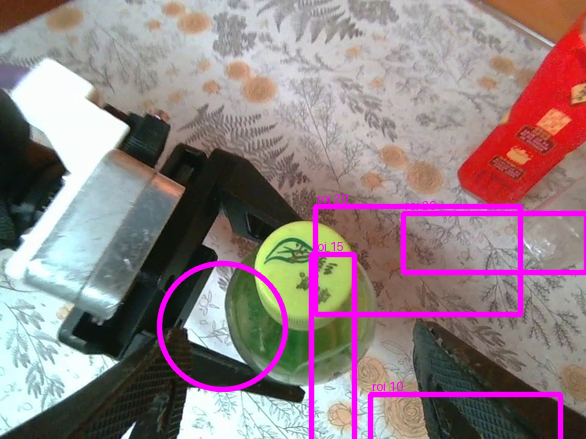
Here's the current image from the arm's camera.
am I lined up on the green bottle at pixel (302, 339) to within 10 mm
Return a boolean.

False

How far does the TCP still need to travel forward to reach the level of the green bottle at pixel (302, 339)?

Close to 22 mm.

